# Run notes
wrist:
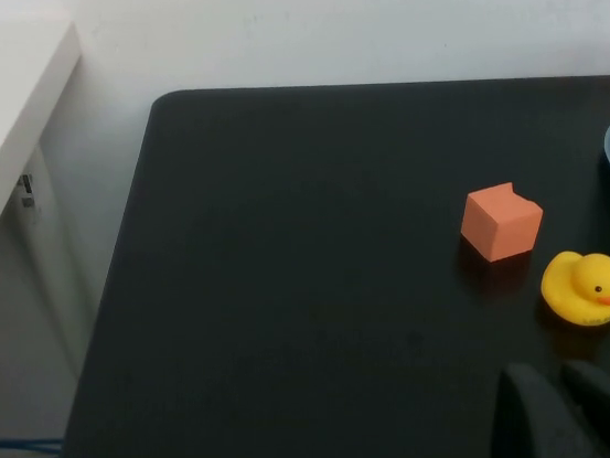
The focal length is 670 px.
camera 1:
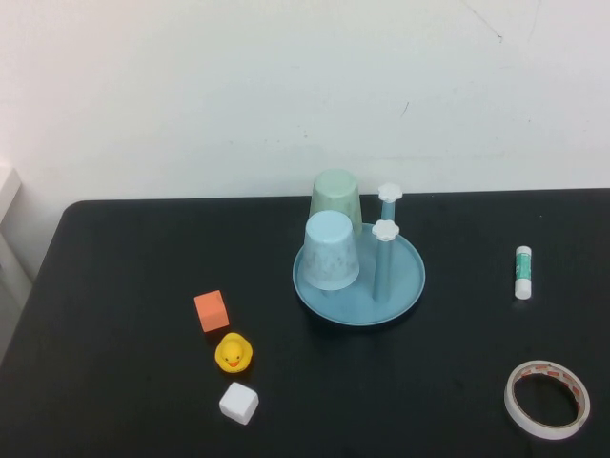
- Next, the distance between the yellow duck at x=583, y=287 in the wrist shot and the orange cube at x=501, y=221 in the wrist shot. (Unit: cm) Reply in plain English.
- Around 7.1 cm.
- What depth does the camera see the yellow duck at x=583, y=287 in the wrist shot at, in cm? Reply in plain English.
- Depth: 43.6 cm.
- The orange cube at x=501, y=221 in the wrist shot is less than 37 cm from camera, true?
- no
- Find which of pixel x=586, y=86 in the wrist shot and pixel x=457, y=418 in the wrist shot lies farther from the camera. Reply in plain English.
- I think pixel x=586, y=86 in the wrist shot.
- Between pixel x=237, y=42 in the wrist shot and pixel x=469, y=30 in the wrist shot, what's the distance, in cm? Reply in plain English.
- Around 23.8 cm.
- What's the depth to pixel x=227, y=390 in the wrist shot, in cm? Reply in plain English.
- Depth: 40.0 cm.
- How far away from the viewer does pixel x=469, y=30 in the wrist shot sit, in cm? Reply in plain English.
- 69.9 cm, roughly.
